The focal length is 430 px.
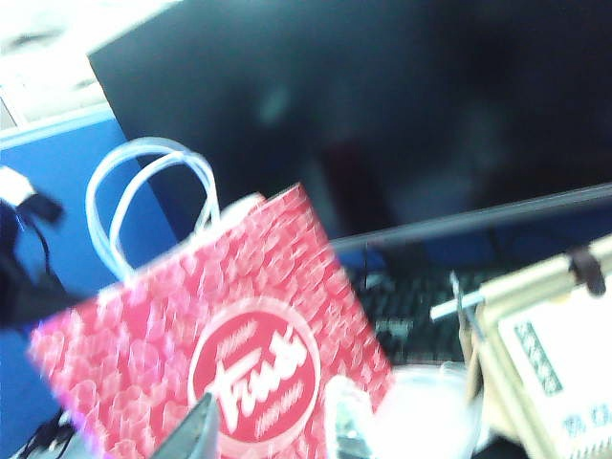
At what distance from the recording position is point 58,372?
0.310 m

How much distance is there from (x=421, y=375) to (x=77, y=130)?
74.9 centimetres

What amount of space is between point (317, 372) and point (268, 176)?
0.859 feet

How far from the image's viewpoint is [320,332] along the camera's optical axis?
16.62 inches

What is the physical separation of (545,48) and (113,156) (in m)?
0.777

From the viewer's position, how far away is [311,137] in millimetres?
521

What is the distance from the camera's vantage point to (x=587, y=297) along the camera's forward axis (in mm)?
342

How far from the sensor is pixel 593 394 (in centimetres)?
33.1

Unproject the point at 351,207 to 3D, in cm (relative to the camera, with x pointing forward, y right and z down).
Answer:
(53.9, 5.0, -2.6)

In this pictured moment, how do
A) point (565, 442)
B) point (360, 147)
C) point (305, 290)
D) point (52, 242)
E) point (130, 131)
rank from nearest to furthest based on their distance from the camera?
point (565, 442)
point (305, 290)
point (360, 147)
point (130, 131)
point (52, 242)

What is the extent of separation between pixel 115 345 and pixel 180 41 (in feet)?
1.239

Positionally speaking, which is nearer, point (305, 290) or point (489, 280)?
point (305, 290)

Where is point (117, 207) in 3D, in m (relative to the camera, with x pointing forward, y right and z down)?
(0.870, -0.387, -0.040)

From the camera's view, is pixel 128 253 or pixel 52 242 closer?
pixel 52 242

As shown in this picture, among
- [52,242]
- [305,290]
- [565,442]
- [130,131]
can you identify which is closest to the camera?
[565,442]

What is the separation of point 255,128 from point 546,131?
0.323 metres

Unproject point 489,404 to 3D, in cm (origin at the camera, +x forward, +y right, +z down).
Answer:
(36.4, 14.8, 14.7)

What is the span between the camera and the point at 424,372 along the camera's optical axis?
465 millimetres

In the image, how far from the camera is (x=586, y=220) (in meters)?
0.537

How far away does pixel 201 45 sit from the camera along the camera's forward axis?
20.74 inches

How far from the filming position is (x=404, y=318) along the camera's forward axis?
0.544 meters

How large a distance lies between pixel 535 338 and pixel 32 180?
789 mm

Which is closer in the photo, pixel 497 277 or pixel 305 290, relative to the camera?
pixel 305 290
